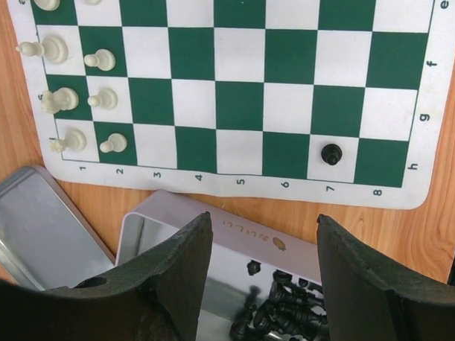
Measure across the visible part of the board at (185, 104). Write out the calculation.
Real size ≈ 33.5 cm
Endpoints: (32, 104), (444, 104)
Size in pixels = 444 − 32 = 412 px
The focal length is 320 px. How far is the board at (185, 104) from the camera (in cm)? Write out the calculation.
Depth = focal length × real size / size in pixels = 320 × 33.5 / 412 = 26.0 cm
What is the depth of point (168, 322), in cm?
8.1
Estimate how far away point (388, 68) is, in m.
0.225
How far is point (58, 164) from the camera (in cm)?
29.4
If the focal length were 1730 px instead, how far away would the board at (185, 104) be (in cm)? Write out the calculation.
Depth = focal length × real size / size in pixels = 1730 × 33.5 / 412 = 140.7 cm
